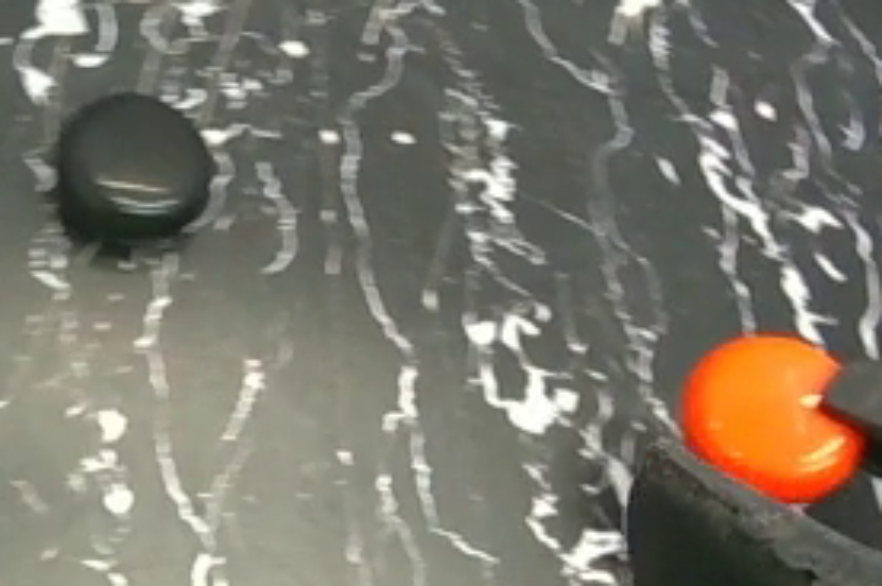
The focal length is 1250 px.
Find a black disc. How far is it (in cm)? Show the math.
Location: (135, 170)
Endpoints: (55, 170), (214, 170)
Apparent size = 214 − 55 = 159 px
True size ≈ 4.8 cm
Depth = focal length × true size ÷ apparent size = 1250 × 4.8 ÷ 159 = 37.7 cm
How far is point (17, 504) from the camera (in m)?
0.339
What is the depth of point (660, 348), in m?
0.418
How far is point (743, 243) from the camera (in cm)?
44.7
